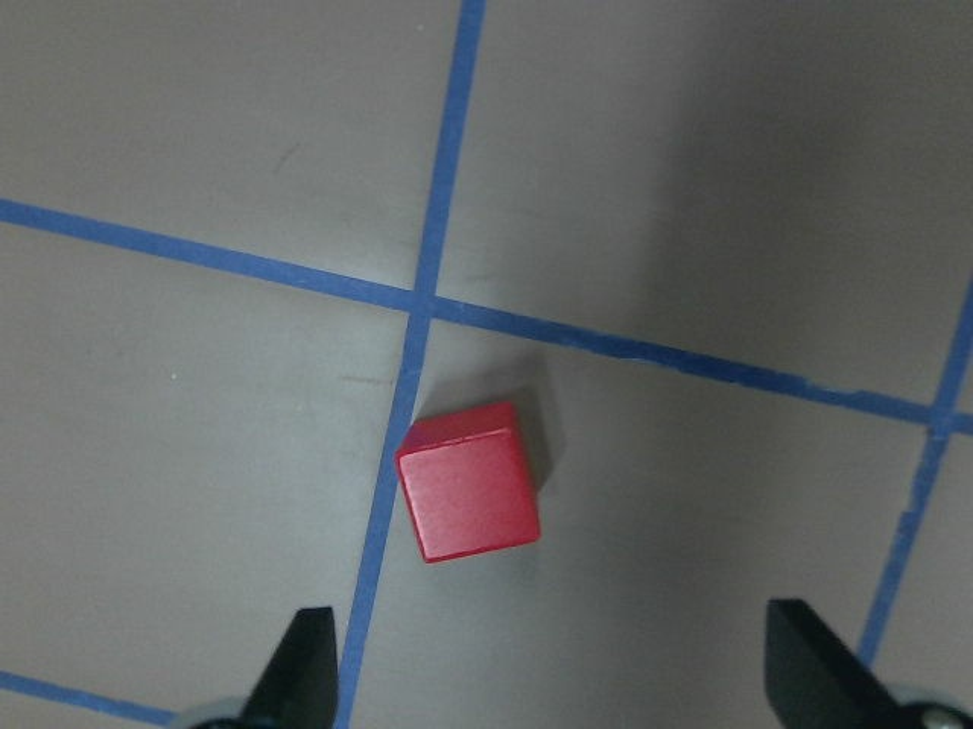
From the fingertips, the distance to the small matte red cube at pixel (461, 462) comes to one hundred twenty-one millimetres.
